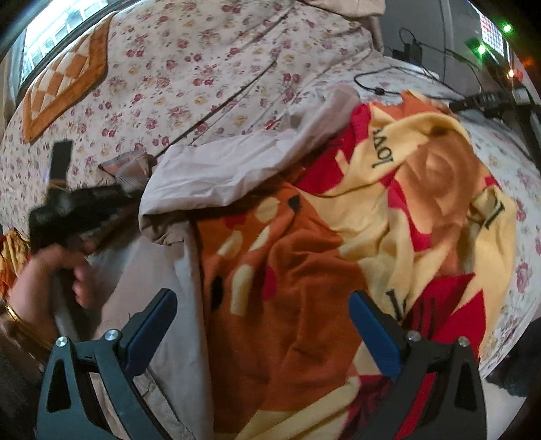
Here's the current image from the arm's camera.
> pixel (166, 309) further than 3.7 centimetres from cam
Yes.
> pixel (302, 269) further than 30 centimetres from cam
No.
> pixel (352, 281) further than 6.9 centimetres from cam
Yes.
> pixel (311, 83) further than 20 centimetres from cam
Yes.
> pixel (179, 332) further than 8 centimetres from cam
Yes.
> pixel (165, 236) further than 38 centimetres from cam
No.
